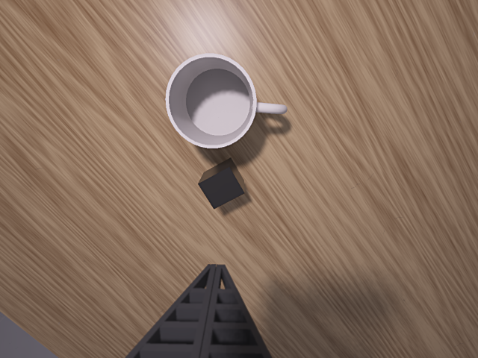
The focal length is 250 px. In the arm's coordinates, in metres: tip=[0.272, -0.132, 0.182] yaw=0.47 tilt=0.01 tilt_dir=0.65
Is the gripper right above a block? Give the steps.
Block: at (222, 183)
Where the gripper would land: (229, 178)
Error right in the picture: about -0.008 m
Error up in the picture: about -0.007 m
Picture right, in the arm's axes = (cos(yaw), sin(yaw)) = (cos(0.47), sin(0.47)) = (0.892, 0.453)
Picture up, in the arm's axes = (-sin(yaw), cos(yaw)) = (-0.453, 0.892)
Move = error right * picture right + error up * picture up = -0.008 * (0.892, 0.453) + (-0.007) * (-0.453, 0.892) = (-0.004, -0.010) m
Goal = tip + move = (0.272, -0.132) + (-0.004, -0.010) = (0.268, -0.142) m
Distance to move = sqrt((-0.004)^2 + (-0.010)^2) = 0.011 m
Lined up (within 0.02 m)? 0.011 < 0.02, so yes
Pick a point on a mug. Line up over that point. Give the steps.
Mug: at (213, 101)
Where the gripper would land: (229, 178)
Error right in the picture: about -0.021 m
Error up in the picture: about 0.087 m
Picture right, in the arm's axes = (cos(yaw), sin(yaw)) = (cos(0.47), sin(0.47)) = (0.892, 0.453)
Picture up, in the arm's axes = (-sin(yaw), cos(yaw)) = (-0.453, 0.892)
Move = error right * picture right + error up * picture up = -0.021 * (0.892, 0.453) + 0.087 * (-0.453, 0.892) = (-0.058, 0.068) m
Goal = tip + move = (0.272, -0.132) + (-0.058, 0.068) = (0.214, -0.064) m
Distance to move = sqrt((-0.058)^2 + 0.068^2) = 0.089 m
Lined up already (within 0.02 m)? 0.089 >= 0.02, so no
